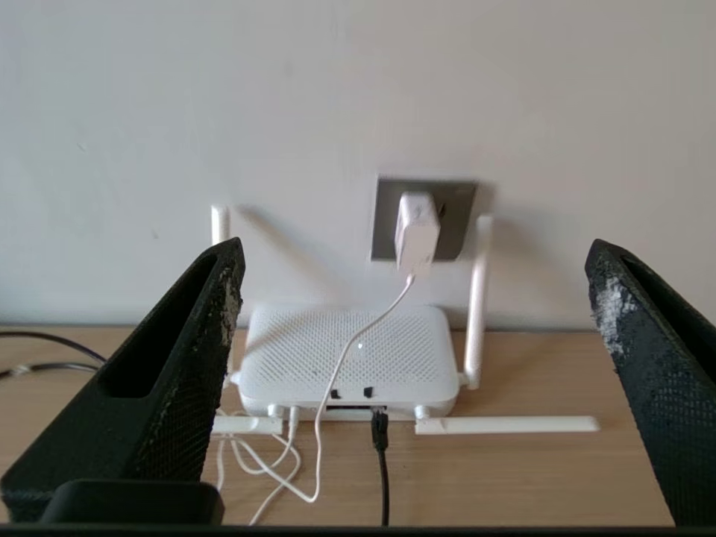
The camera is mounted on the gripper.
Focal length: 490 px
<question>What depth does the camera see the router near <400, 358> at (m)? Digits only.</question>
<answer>0.480</answer>
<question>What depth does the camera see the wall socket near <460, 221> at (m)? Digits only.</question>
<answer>0.435</answer>
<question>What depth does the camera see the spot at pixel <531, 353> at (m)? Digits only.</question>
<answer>0.513</answer>
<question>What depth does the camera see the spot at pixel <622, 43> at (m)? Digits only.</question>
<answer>0.366</answer>
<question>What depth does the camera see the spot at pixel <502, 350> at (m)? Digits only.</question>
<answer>0.518</answer>
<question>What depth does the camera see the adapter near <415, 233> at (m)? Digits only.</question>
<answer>0.394</answer>
